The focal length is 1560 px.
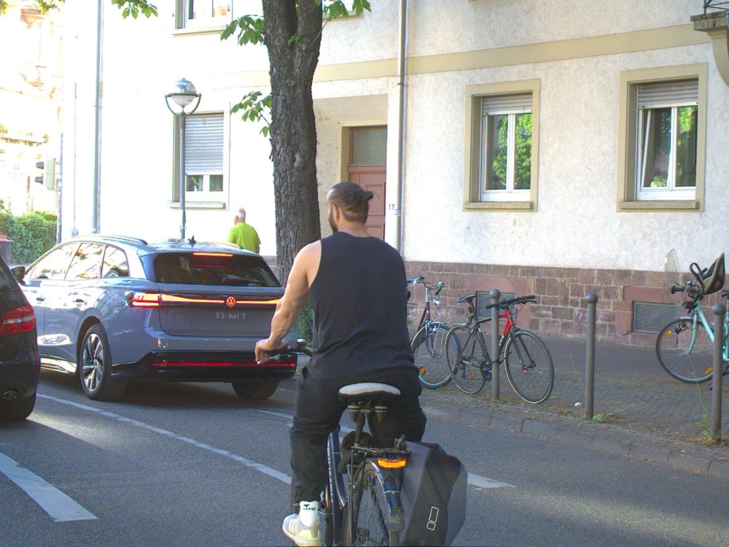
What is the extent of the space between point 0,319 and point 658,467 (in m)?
5.12

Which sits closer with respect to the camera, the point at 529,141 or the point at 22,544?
the point at 22,544

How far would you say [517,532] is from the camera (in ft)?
27.3

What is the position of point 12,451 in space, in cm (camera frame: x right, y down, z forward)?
(-247, 124, 1098)

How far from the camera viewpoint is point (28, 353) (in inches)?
476

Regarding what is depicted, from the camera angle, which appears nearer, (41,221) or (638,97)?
(638,97)

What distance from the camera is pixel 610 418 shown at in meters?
13.1

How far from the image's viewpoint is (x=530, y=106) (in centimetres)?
2210

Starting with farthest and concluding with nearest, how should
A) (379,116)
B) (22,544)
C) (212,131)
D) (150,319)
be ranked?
(212,131) > (379,116) > (150,319) > (22,544)

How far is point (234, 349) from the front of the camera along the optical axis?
45.6ft

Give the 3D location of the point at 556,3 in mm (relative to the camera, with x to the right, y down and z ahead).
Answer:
(2636, -3694, 21483)

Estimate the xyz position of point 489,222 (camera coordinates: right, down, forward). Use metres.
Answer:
(1.80, -0.72, 22.50)

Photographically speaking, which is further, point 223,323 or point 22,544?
point 223,323

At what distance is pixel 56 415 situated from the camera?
13164 mm

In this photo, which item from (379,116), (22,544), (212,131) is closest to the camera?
(22,544)

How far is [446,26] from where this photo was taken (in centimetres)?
2315

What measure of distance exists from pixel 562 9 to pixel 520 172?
2.36m

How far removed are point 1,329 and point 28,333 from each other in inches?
9.8

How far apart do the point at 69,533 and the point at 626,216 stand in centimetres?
1335

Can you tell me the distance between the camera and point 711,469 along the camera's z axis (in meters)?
10.8

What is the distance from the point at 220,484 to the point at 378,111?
15.5 m

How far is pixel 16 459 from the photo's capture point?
1074 cm

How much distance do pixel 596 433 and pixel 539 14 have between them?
10.5m
